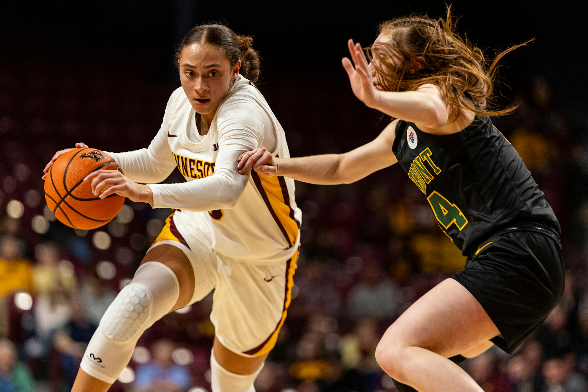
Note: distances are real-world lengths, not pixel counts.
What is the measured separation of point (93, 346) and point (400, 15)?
23.5 meters

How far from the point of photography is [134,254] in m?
16.8

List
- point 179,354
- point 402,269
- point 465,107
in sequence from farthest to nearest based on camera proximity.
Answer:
point 402,269
point 179,354
point 465,107

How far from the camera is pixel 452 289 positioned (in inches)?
206

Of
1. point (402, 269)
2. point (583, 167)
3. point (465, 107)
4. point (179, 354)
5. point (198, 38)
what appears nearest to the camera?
point (465, 107)

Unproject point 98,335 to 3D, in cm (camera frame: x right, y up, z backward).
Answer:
(-97, -69, -618)

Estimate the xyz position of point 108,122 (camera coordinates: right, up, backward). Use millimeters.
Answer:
(-3271, 1296, -21828)

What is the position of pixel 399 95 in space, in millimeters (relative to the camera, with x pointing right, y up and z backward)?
(425, 405, -4984)

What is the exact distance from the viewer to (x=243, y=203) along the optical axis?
6.90 m

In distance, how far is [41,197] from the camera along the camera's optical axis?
17.1 metres

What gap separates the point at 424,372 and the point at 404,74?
1.57 metres

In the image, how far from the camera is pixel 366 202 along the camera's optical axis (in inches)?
797

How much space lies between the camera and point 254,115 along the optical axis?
21.1 feet

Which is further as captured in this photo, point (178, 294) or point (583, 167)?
point (583, 167)

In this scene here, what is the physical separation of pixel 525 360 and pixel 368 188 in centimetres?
757

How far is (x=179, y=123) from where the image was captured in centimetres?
696

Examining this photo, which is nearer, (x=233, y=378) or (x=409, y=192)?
(x=233, y=378)

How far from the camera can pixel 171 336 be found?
14.2m

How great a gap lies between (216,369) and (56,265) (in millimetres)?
6767

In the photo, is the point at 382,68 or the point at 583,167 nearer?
the point at 382,68

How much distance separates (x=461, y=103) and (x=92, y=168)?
192 cm

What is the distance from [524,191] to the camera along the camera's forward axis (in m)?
5.43

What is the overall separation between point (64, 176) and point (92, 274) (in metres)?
8.27
